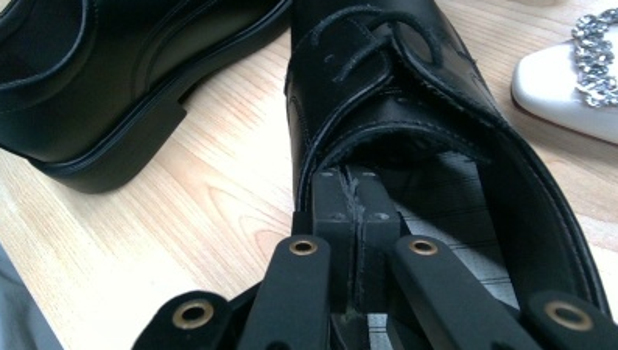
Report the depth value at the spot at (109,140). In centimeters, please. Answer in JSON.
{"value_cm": 21.2}
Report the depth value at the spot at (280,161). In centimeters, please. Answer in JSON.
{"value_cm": 21.4}
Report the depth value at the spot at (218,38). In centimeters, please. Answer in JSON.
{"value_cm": 22.5}
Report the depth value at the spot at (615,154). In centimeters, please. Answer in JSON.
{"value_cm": 16.7}
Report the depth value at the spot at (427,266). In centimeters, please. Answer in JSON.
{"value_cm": 6.5}
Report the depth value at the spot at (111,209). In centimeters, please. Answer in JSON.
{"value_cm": 23.3}
